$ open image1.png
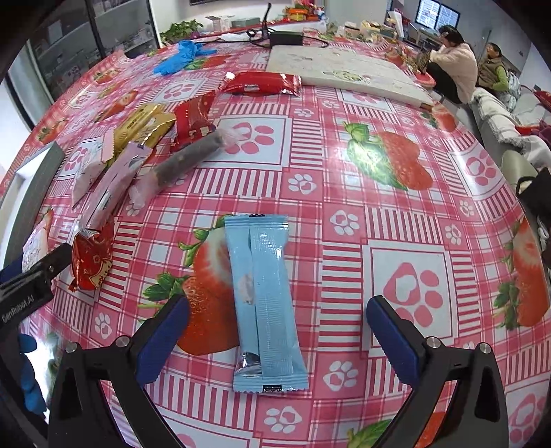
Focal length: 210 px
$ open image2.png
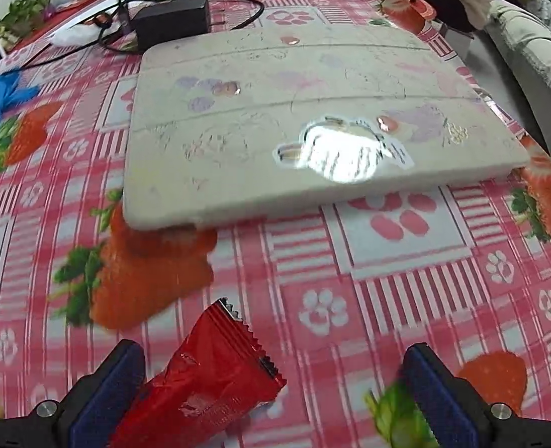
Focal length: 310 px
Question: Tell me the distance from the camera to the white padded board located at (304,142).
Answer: 0.148m

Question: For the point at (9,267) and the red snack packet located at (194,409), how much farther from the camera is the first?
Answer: 0.043m

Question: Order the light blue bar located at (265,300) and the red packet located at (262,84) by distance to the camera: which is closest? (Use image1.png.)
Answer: The light blue bar

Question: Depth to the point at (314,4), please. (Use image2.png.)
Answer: 0.288m

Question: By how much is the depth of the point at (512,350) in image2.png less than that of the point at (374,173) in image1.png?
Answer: 0.046m

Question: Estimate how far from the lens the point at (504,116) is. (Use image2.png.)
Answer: 0.185m

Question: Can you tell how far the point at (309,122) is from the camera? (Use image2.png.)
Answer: 0.156m

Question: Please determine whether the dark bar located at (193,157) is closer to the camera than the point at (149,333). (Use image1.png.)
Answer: No

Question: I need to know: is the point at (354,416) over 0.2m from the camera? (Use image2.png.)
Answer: No

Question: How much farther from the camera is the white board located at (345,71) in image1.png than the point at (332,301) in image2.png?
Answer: 0.105m

